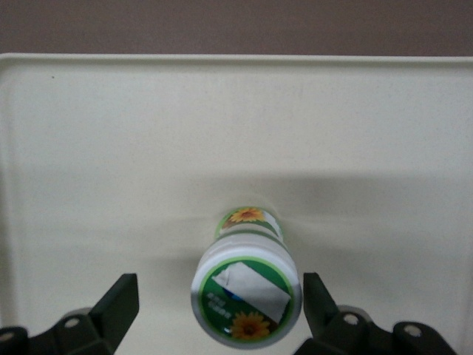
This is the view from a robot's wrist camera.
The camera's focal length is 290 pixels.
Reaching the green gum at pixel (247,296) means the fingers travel 1.4 centimeters right, 0.2 centimeters down and 1.8 centimeters back.
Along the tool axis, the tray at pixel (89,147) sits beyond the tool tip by 6.9 centimeters.
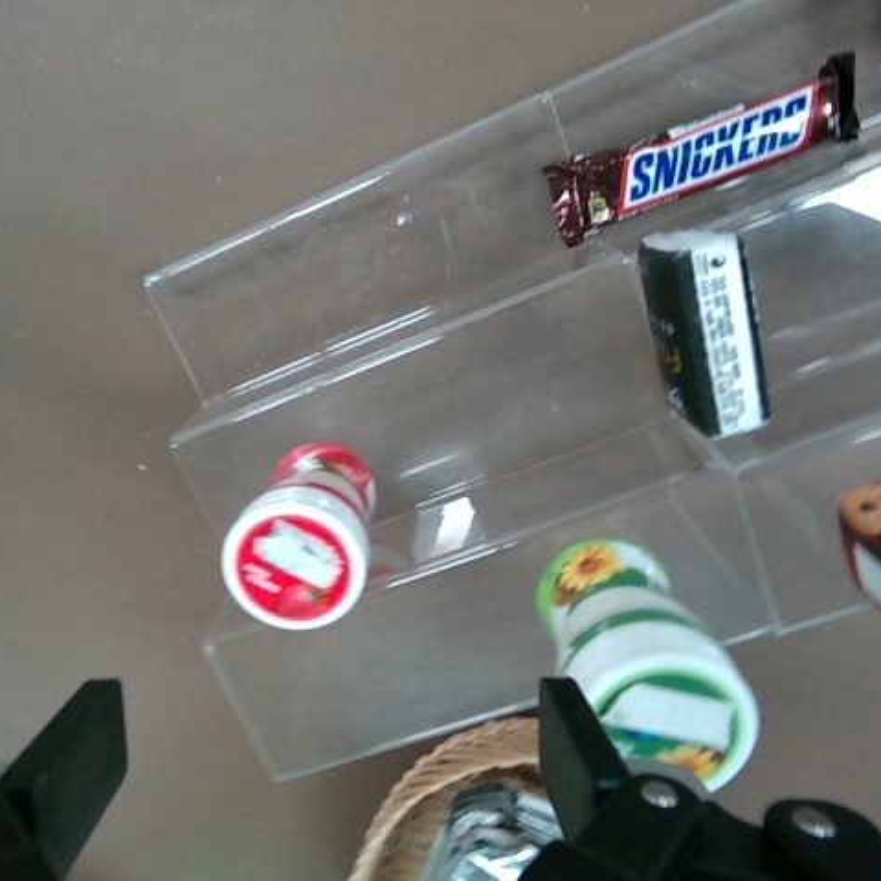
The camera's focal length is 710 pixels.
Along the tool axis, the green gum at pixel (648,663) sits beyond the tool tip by 4.5 centimeters.
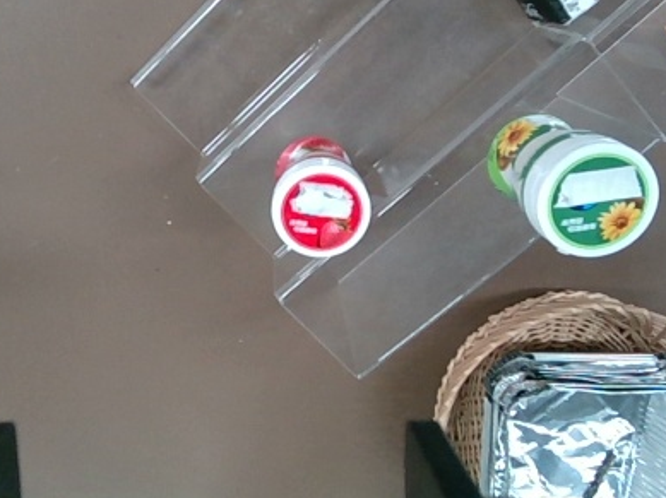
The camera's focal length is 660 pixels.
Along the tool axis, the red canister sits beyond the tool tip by 21.2 centimeters.
